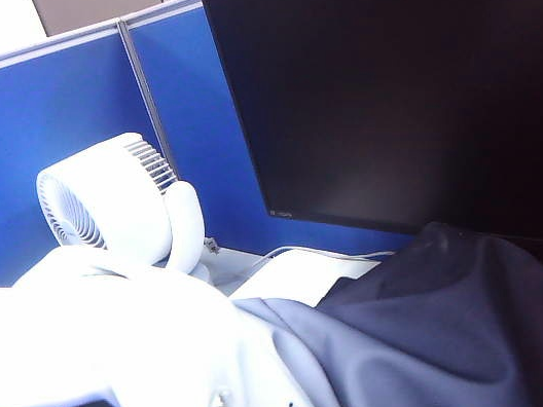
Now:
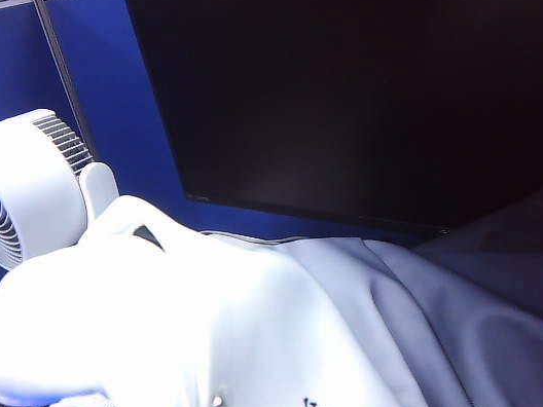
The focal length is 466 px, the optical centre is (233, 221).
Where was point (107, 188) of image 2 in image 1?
[190, 206]
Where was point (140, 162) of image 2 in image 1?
[219, 179]
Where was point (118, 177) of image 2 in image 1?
[201, 194]
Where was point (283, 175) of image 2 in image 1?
[373, 189]
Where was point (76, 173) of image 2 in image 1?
[162, 192]
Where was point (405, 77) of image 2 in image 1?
[513, 81]
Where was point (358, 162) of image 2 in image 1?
[458, 174]
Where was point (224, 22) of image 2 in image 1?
[310, 37]
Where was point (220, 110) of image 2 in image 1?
[305, 126]
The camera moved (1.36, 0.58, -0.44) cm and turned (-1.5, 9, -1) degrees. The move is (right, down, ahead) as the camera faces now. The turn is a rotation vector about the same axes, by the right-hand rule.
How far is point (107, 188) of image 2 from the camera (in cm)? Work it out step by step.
Match in image 1: (190, 206)
Lens distortion: small
With the camera's turn undone = (190, 206) rotated by (1.5, -9, 1) degrees = (115, 192)
Disparity in x = 115 − 107 = 8 px, too small to triangulate
Depth by eye ≈ 72.6 cm
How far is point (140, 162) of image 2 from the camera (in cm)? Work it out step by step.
Match in image 1: (219, 179)
Lens distortion: small
With the camera's turn undone = (219, 179) rotated by (1.5, -9, 1) degrees = (145, 165)
Disparity in x = 145 − 140 = 5 px, too small to triangulate
Depth by eye ≈ 96.3 cm
